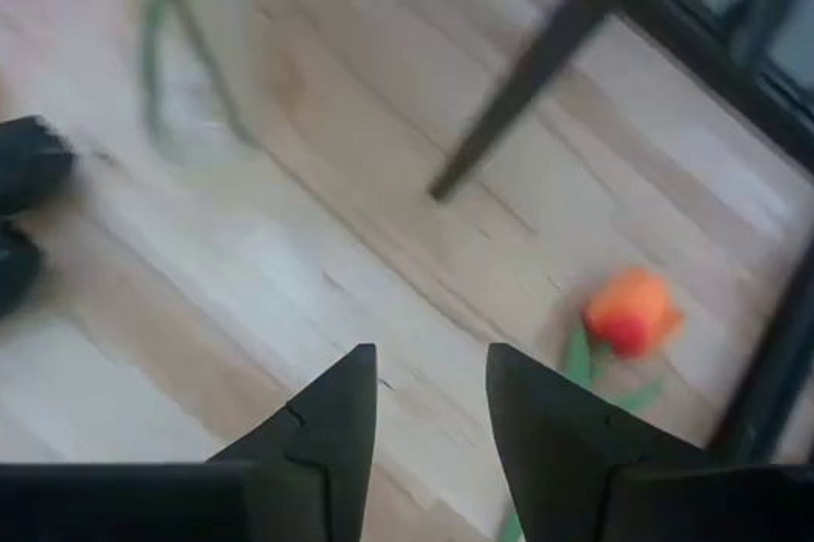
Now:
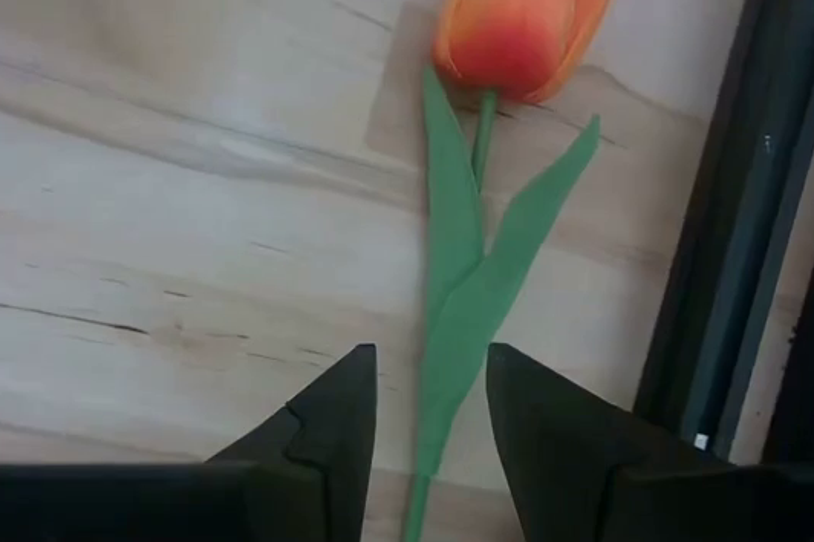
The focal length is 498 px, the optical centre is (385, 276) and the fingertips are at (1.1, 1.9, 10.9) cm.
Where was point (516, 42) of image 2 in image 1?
[631, 326]
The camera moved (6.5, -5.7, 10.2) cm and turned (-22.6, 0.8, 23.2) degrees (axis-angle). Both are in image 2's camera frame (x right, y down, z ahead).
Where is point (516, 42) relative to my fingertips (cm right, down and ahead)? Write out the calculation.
In image 1: (631, 326)
Lens distortion: small
With the camera's turn undone = (631, 326) rotated by (22.6, -0.8, -23.2) degrees = (600, 21)
Disparity in x = 600 - 516 = 84 px
Pixels from centre = 600 - 385 = 215 px
Depth = (focal length * move right - pixels from centre * move ahead) / disparity = (498 * 6.5 - 215 * 10.2) / 84 = (3237 - 2193) / 84 = 1044 / 84 = 12.4 cm
Right of the camera = (x - centre x) * depth / focal length = (516 - 385) * 12.4 / 498 = 3.3 cm
Down from the camera = (y - centre y) * depth / focal length = (42 - 276) * 12.4 / 498 = -5.8 cm
Offset = (right, down, depth) - fingertips = (3.3, -5.8, 12.4) - (1.1, 1.9, 10.9) = (2.2, -7.7, 1.5) cm
Would closing now pinch that exact spot? no
